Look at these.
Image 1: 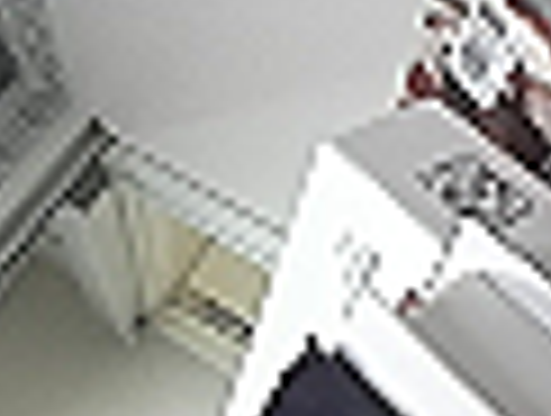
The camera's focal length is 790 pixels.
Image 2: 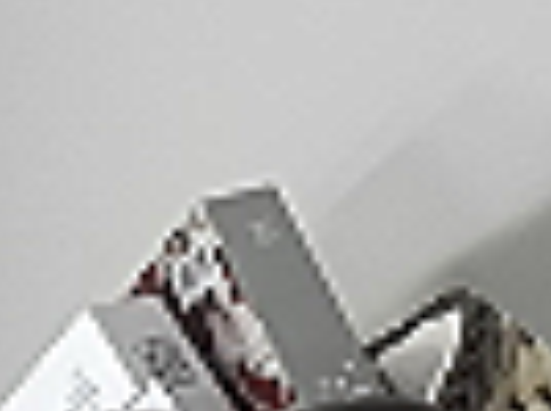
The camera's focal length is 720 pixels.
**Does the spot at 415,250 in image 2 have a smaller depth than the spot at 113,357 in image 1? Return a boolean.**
True

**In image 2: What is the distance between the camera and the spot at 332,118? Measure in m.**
0.48 m

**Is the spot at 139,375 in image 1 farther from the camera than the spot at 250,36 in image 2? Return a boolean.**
True

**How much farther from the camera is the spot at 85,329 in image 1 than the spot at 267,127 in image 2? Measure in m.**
2.43 m

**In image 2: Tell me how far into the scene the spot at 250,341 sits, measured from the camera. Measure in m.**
0.29 m

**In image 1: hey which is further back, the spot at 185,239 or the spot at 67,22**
The spot at 185,239

